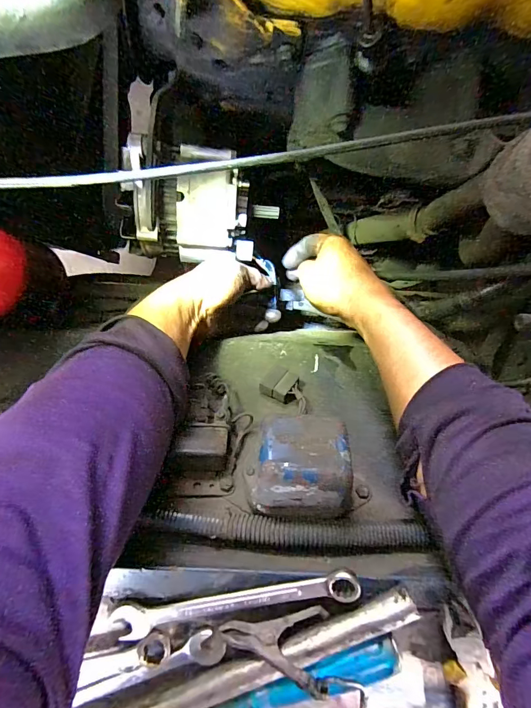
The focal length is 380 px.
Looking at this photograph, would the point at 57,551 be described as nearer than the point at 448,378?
Yes

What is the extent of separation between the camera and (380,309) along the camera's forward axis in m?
0.337

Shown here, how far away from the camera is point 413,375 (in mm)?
297

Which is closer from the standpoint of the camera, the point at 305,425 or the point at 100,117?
the point at 305,425

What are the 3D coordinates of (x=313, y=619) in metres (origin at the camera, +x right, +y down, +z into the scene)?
(0.033, 0.183, 0.262)

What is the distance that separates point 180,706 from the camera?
0.255m

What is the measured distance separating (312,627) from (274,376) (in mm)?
203

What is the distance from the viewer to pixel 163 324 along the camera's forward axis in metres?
0.321

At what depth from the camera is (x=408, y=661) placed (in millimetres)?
275

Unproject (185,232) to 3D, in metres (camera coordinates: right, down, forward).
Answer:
(-0.088, -0.134, 0.420)

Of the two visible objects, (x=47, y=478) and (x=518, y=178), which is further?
(x=518, y=178)

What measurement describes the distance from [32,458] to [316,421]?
0.174 metres

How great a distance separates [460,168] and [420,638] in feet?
1.382

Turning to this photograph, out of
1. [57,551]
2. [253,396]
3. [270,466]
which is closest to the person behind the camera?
[57,551]

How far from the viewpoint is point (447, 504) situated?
250 millimetres

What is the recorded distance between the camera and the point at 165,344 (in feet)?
0.963

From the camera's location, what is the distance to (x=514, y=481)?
0.748ft

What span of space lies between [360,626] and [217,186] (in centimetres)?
40.7

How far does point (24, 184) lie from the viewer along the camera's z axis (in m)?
0.250

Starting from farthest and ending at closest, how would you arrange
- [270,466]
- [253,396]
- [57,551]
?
[253,396] > [270,466] > [57,551]

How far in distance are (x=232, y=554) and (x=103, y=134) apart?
1.398 ft

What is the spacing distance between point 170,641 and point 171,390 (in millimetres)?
176

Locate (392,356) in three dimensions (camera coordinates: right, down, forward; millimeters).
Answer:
(107, 2, 318)
